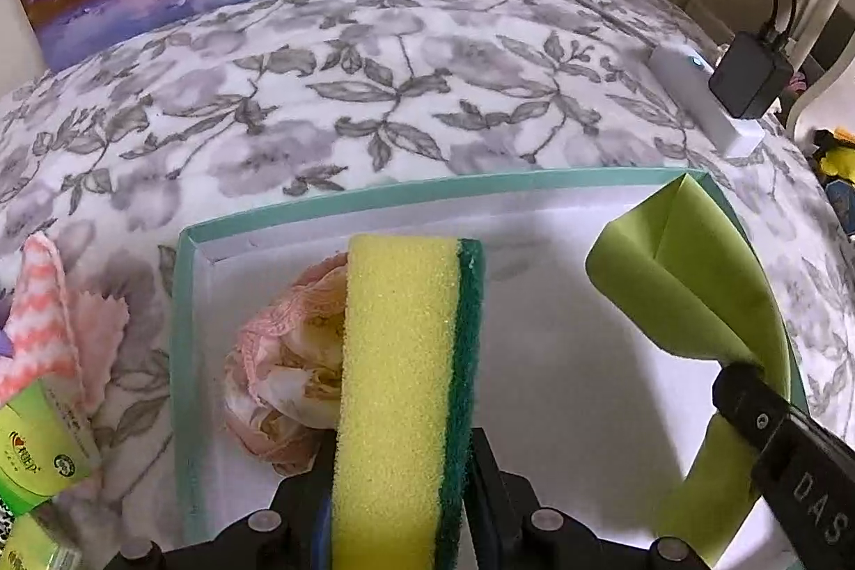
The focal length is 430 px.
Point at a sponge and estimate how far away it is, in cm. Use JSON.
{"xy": [414, 291], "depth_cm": 8.9}
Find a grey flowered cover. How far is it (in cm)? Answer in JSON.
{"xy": [344, 87], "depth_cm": 25.4}
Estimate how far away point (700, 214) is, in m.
0.13
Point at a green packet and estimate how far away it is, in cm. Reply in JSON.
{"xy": [51, 461], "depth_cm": 13.3}
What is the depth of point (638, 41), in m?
0.29
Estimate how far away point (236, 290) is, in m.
0.20
